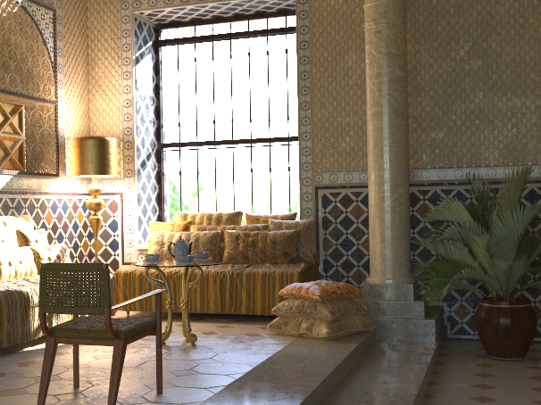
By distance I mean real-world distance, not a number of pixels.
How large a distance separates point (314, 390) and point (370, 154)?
492 cm

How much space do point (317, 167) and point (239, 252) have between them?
71.7 inches

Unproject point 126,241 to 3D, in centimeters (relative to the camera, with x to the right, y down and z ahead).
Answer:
(-243, 66, 1320)

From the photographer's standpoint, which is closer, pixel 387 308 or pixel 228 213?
pixel 387 308

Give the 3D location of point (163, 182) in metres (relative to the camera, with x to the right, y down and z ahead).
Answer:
(-1.92, -0.36, 14.11)

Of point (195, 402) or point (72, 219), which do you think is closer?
point (195, 402)

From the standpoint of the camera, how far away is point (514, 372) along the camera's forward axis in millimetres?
9540

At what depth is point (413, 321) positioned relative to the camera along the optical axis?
10680 millimetres

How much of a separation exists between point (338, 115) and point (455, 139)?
1.76 metres

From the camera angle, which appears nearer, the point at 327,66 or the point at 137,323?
the point at 137,323

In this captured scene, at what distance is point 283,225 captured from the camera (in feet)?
39.5

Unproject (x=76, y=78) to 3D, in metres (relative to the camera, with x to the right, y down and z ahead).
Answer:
(-3.24, -2.08, 13.00)

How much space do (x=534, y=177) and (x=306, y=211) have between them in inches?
130

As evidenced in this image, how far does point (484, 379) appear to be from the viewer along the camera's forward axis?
9.17 m

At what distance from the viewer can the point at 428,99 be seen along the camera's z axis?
11909 millimetres

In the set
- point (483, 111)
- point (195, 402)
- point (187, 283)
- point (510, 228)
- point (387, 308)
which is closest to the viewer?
point (195, 402)

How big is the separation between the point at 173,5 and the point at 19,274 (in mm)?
5452

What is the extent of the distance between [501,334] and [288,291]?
2675mm

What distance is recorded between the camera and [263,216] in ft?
40.8

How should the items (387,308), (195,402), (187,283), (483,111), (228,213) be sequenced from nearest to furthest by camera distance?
(195,402), (187,283), (387,308), (483,111), (228,213)

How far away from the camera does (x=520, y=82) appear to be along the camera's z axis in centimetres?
1157

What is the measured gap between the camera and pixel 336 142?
40.3 feet

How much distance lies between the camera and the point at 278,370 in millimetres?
7894
